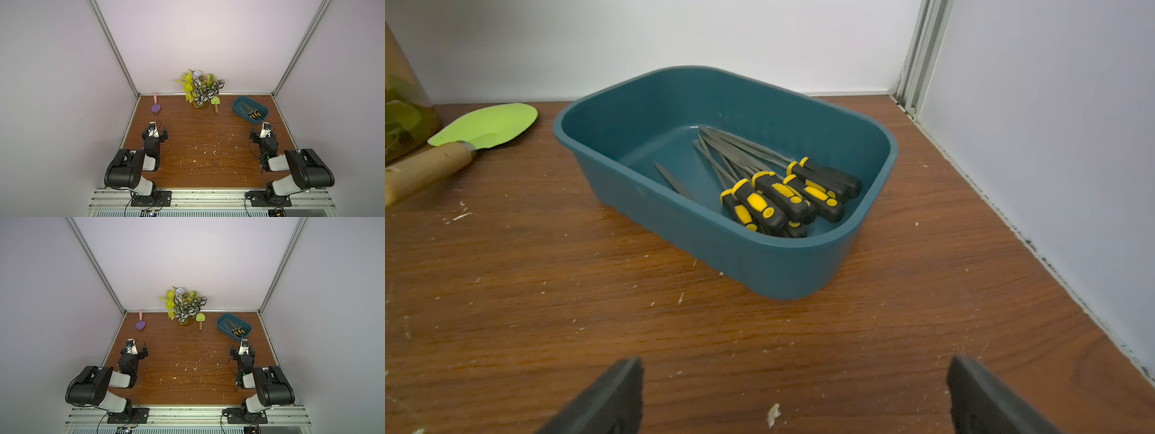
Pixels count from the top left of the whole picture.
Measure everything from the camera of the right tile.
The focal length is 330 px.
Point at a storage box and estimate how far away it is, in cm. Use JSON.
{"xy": [741, 260], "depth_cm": 21.1}
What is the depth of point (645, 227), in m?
0.271
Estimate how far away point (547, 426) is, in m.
0.066
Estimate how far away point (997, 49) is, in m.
0.360
